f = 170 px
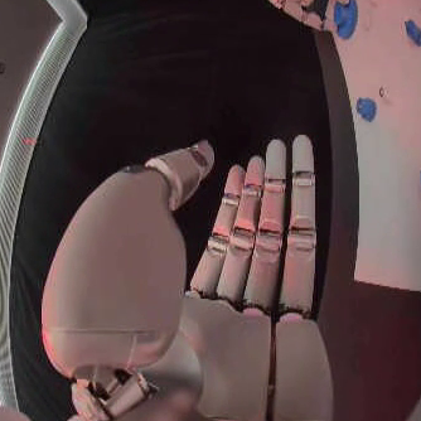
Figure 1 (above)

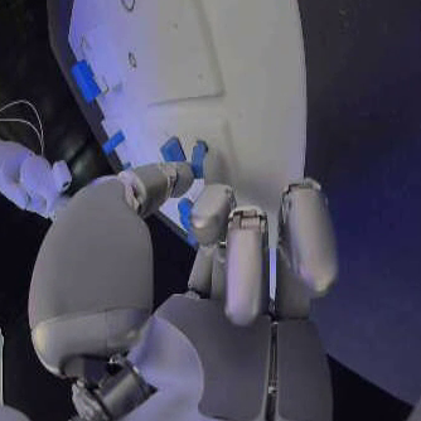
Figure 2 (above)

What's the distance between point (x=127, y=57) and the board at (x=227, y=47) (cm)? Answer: 10.5 cm
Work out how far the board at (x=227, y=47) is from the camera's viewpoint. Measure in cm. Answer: 8.0 cm
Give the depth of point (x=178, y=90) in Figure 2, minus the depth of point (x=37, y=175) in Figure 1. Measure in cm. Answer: -50.8 cm
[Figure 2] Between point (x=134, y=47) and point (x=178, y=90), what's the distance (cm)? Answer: 5.6 cm
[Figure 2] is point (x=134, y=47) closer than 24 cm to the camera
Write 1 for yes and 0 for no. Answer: 1
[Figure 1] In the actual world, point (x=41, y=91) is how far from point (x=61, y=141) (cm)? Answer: 49.6 cm
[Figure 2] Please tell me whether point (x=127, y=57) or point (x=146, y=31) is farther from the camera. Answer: Point (x=127, y=57)
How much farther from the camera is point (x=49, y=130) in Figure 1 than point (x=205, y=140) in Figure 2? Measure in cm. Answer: 54.5 cm
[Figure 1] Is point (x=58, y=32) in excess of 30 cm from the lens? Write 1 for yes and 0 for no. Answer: 1
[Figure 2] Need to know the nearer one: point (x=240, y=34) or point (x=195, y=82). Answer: Point (x=240, y=34)
